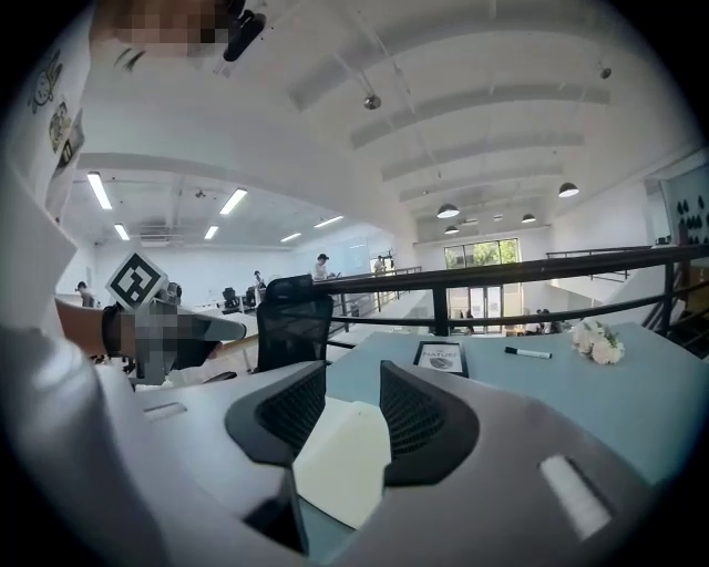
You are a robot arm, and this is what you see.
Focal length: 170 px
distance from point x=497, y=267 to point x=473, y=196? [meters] around 5.619 meters
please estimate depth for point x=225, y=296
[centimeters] around 461.3 centimeters
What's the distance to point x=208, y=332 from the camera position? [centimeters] around 16.8 centimeters
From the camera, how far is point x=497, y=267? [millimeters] around 536 millimeters
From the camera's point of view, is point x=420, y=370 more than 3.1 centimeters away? yep
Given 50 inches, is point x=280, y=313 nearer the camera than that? yep
